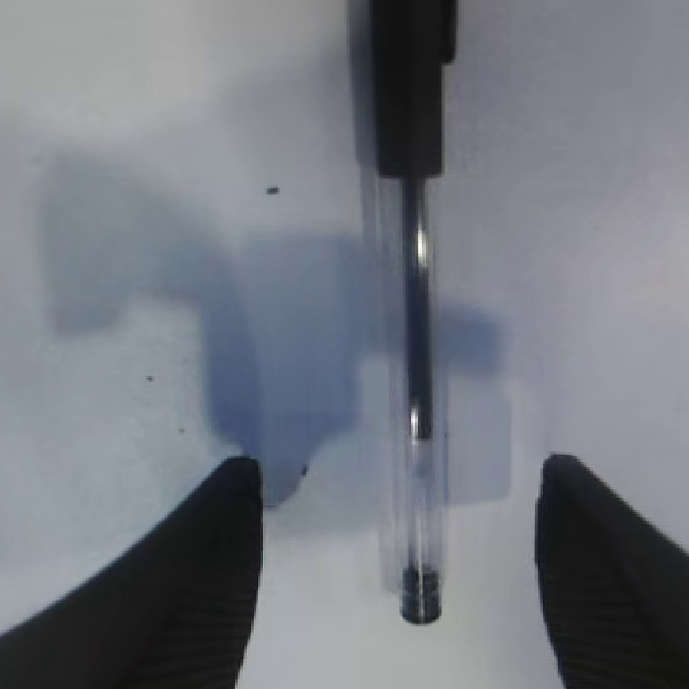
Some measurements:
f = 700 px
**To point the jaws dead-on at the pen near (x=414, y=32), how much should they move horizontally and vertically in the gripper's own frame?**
It's 0.1cm right and 7.5cm up in the gripper's frame.

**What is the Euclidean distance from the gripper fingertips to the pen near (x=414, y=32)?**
7.5cm, roughly.

